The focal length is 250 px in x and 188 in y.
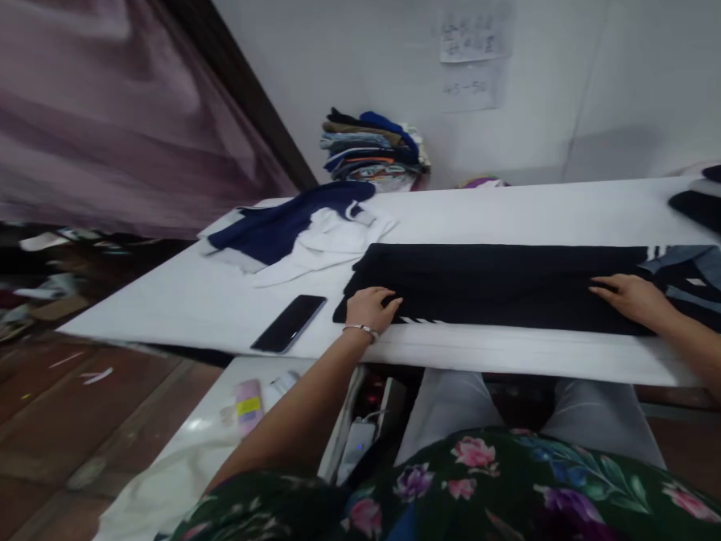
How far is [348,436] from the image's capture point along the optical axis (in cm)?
56.6

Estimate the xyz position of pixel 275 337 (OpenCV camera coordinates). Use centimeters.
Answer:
(-15.1, 16.9, 55.4)

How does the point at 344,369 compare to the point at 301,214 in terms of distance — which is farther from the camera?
the point at 301,214

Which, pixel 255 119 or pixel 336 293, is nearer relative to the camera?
pixel 336 293

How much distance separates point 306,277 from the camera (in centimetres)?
68.4

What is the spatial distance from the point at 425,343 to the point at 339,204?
0.611 m

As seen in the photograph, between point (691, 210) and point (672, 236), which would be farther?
point (691, 210)

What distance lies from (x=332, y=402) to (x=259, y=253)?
0.575 meters

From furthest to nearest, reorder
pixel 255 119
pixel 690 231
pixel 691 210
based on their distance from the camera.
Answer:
pixel 255 119 > pixel 691 210 > pixel 690 231

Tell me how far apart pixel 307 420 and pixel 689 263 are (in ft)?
2.420

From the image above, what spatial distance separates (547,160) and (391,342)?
1466 mm

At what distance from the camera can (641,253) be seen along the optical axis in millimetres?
370

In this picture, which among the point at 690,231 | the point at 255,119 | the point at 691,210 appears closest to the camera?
the point at 690,231

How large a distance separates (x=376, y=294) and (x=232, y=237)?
2.110ft

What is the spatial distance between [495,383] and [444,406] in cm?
60.1

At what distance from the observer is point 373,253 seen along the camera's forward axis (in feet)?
2.141

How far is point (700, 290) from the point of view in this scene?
0.292 meters

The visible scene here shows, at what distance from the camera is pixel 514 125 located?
1.051 meters

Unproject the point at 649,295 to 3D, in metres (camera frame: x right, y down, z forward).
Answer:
(0.417, 0.051, 0.266)

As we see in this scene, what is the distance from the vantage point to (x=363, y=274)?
23.29 inches

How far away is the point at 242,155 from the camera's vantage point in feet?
5.648

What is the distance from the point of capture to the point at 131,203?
4.621ft

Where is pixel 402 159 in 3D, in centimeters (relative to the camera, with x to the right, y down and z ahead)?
(19.0, -68.9, 114.0)
